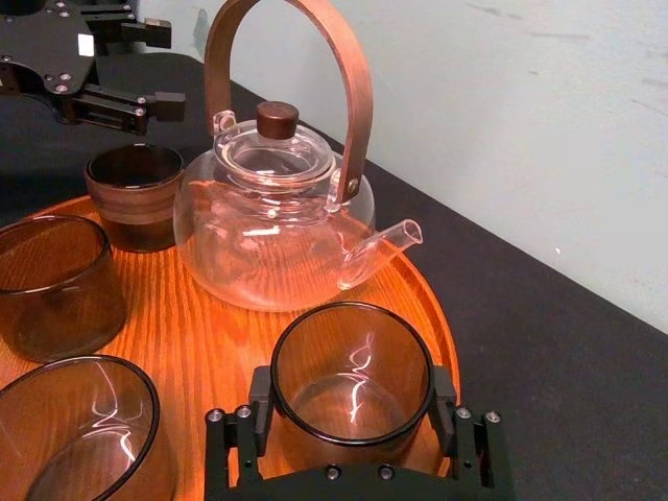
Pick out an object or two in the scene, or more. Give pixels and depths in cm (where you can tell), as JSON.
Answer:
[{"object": "glass", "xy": [352, 391]}, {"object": "teapot", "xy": [273, 223], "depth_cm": 24.7}]

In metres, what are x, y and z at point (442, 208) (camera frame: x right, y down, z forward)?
(0.110, -0.051, 0.429)

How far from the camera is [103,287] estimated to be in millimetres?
231

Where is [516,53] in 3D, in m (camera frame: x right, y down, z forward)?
(0.149, -0.168, 0.337)

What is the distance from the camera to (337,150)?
50.8 centimetres

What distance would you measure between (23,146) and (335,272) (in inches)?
15.00

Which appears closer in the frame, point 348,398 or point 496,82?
point 348,398

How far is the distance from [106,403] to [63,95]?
0.177 m

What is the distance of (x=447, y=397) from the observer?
16.4 centimetres

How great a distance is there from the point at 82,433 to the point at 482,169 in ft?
1.227

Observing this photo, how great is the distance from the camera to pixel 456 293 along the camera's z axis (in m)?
0.328

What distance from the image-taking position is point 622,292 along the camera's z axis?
34.4 cm

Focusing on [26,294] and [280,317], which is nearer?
[26,294]

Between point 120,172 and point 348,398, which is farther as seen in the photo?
point 120,172

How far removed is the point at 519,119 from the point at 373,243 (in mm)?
205

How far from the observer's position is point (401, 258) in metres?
0.324

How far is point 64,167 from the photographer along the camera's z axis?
1.318 ft

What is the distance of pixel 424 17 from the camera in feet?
1.264
